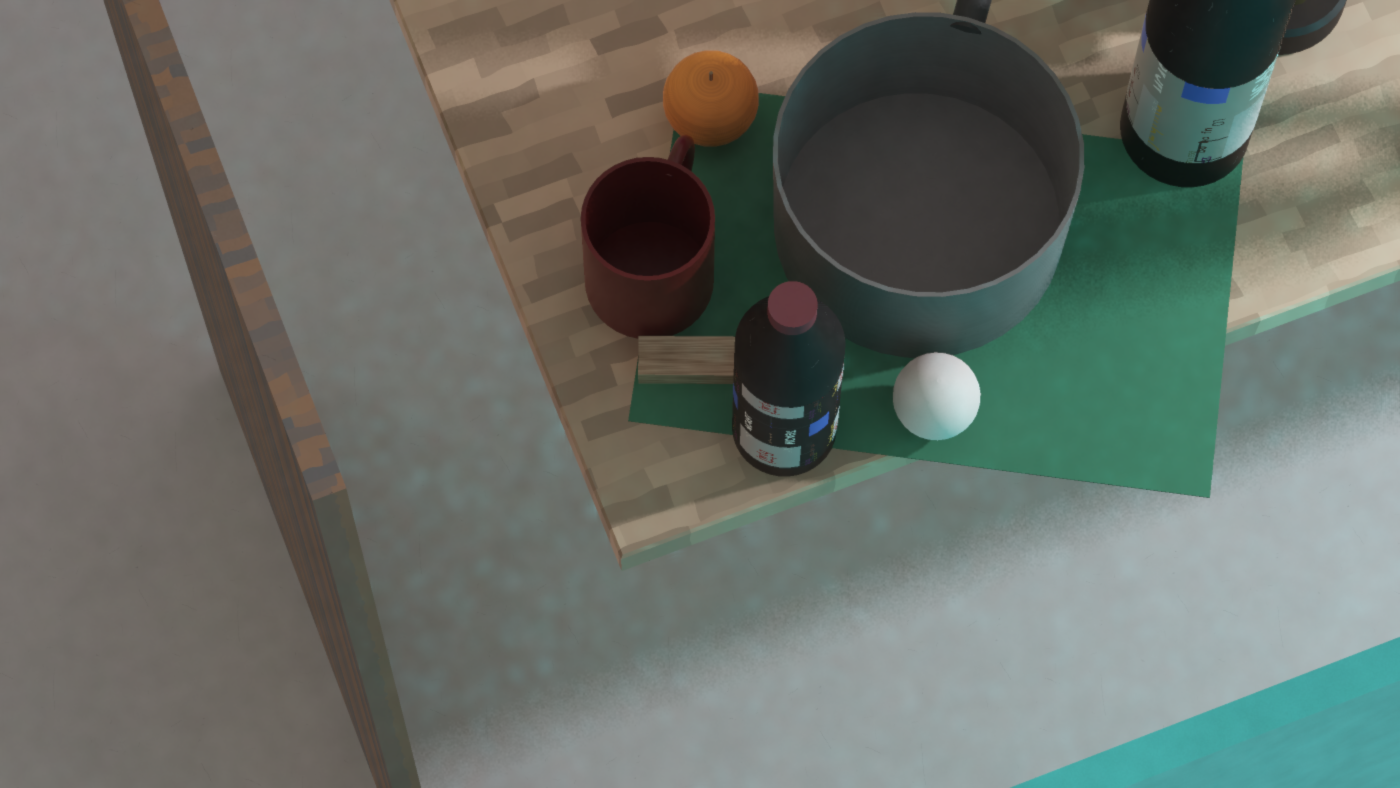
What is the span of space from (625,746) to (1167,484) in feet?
2.868

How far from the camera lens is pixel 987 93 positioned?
2590mm

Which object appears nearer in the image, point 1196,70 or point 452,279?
point 1196,70

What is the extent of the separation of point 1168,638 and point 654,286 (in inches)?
38.81

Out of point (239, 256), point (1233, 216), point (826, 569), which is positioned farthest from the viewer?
point (826, 569)

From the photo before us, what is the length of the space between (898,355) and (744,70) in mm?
216

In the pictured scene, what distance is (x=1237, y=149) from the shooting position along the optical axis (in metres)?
2.565

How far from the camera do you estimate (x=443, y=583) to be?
3.329 metres

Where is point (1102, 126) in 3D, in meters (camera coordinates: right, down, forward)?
(0.272, -0.181, 2.614)

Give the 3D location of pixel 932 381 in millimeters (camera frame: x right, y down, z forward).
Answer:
(149, -8, 2487)

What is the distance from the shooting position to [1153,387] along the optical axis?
2.546 metres

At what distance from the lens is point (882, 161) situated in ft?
8.526

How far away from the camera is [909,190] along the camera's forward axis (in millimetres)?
2591

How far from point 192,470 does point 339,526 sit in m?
1.170

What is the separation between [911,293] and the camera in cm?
244.5

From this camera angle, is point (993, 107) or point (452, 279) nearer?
point (993, 107)

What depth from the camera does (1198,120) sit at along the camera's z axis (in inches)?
98.33
